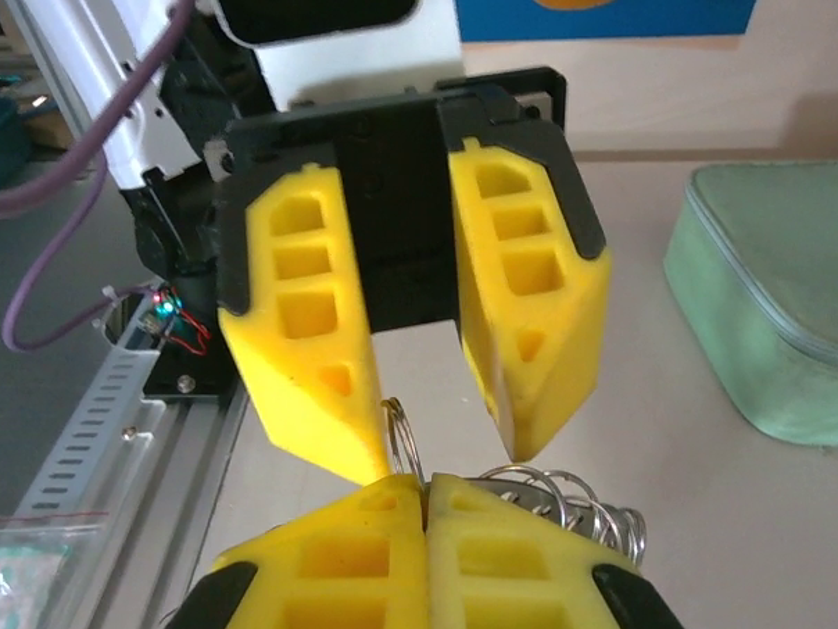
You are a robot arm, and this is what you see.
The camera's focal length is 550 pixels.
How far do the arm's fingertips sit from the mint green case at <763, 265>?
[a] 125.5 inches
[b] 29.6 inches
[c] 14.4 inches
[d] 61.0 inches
c
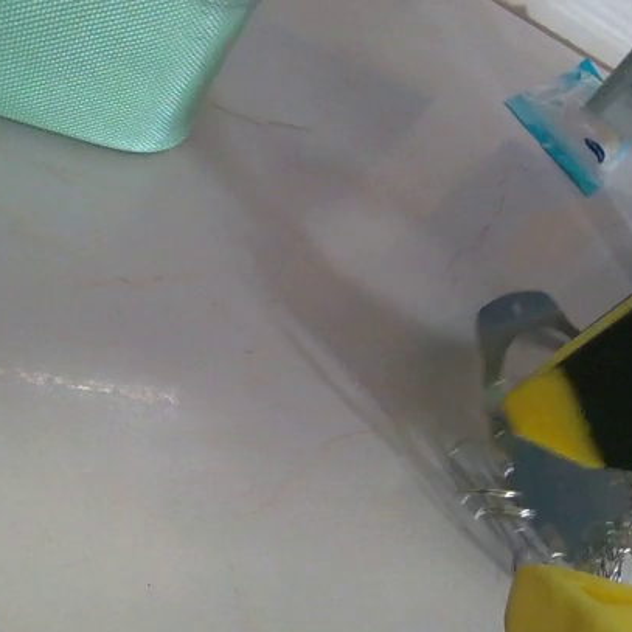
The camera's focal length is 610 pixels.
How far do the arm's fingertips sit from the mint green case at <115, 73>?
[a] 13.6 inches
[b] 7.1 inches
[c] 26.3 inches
b
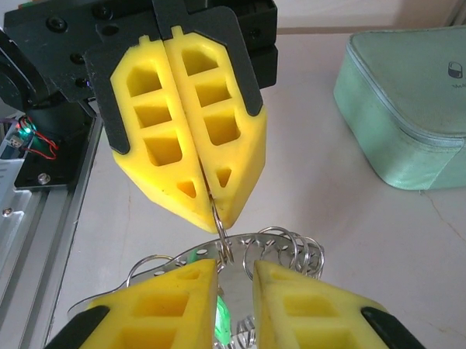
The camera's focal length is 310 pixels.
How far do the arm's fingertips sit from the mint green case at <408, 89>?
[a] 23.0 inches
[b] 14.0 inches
b
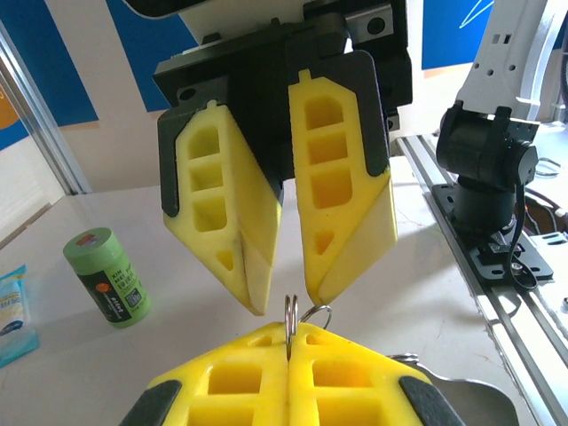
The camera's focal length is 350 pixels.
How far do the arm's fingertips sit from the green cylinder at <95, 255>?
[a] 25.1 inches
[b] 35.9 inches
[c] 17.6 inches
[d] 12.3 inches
d
